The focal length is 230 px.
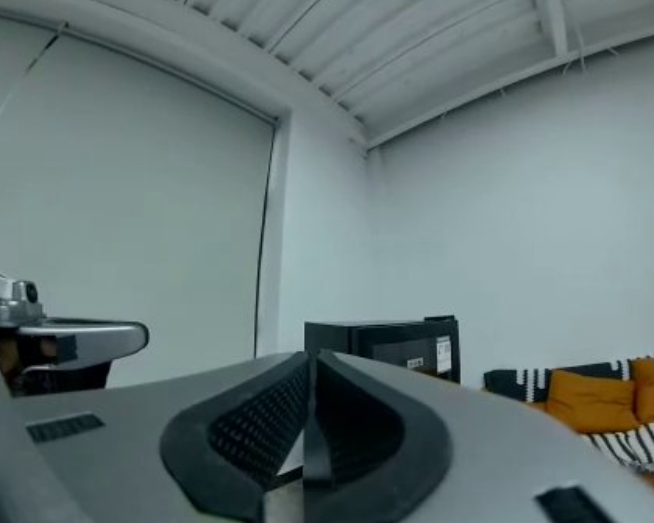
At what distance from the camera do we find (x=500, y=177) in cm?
144.6

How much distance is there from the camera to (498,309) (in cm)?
138.8

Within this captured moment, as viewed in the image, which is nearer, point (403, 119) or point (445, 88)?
point (445, 88)

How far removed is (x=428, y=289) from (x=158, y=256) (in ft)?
6.022

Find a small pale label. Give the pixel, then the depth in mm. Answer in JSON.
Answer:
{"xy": [440, 352], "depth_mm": 665}

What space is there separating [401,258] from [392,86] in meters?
1.538

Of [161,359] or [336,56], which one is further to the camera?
[336,56]

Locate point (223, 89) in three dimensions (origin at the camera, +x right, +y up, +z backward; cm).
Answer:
(-78.1, 128.5, -141.7)

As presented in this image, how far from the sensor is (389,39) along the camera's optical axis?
4.231 ft

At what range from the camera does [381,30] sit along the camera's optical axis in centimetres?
122.0

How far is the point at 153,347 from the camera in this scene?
1.023 m

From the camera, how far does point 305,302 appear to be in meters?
1.459

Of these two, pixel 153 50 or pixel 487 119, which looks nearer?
pixel 153 50

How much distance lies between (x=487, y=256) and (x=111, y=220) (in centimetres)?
230.9

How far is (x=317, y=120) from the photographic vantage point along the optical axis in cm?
184.5

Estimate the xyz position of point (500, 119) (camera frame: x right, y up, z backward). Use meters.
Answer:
(1.401, 1.102, -1.437)

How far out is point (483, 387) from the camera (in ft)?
4.425

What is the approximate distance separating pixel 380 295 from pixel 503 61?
2.269 m
